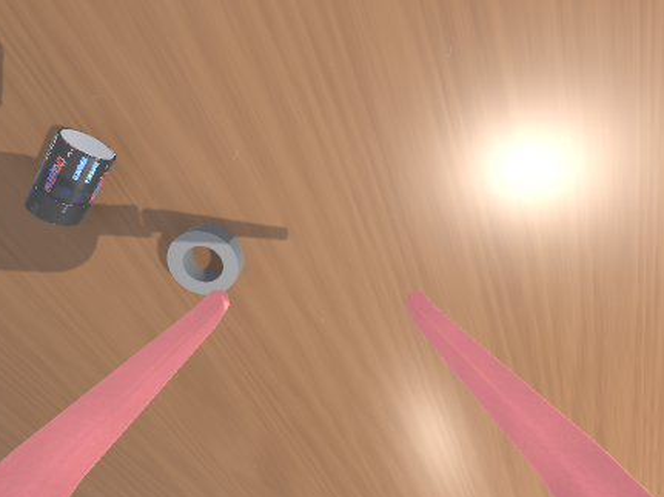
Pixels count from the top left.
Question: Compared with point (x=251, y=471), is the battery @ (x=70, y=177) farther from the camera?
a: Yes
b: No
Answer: b

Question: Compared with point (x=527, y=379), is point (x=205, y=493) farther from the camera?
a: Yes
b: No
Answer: a

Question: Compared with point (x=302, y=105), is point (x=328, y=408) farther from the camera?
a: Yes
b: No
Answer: a

